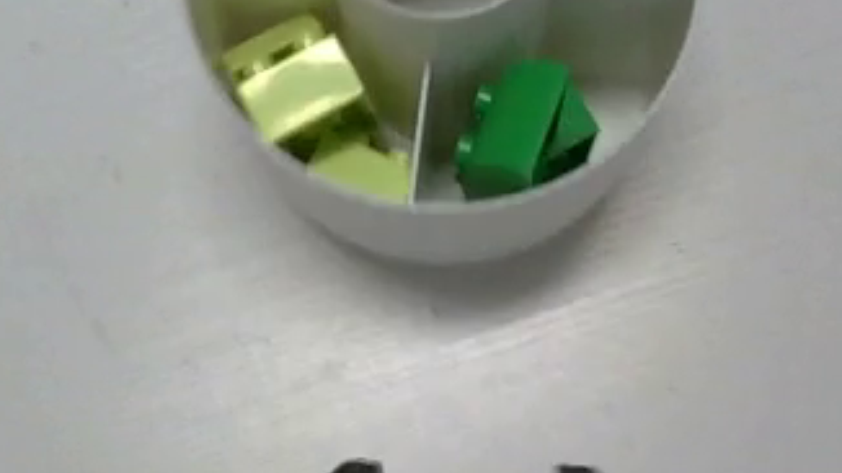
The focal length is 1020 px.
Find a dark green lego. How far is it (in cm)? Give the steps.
Location: (530, 133)
Endpoints: (494, 86), (541, 181)
Apparent span = √((541 - 494)² + (181 - 86)²) = 106 px
Real span ≈ 2.9 cm
Distance = focal length × real span / apparent span = 1020 × 2.9 / 106 = 27.9 cm
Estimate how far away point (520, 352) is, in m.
0.362
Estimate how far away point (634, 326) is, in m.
0.365
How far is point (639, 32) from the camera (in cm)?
30.6
